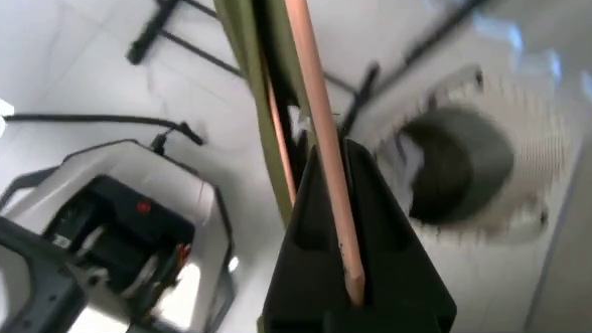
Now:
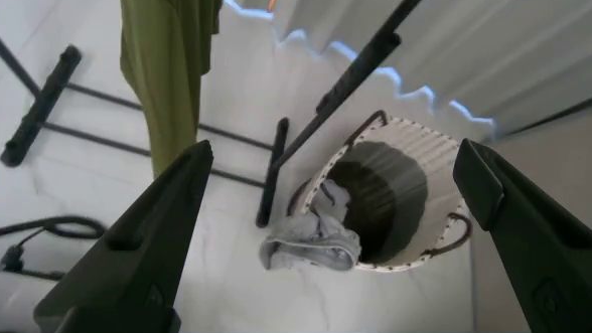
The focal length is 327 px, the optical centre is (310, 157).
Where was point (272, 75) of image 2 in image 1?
[373, 15]
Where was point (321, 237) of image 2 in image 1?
hidden
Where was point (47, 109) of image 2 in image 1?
[165, 17]
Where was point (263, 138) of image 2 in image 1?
[347, 78]
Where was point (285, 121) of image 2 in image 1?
[375, 65]
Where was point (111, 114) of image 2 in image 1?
[215, 30]
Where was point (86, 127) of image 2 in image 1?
[193, 39]
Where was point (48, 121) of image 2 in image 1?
[164, 28]
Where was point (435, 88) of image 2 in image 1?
[562, 57]
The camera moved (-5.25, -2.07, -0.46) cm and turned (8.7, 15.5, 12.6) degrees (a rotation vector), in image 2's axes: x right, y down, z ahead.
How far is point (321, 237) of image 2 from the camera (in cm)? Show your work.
Same point in image 1: hidden, so can't triangulate
Depth: about 65.4 cm
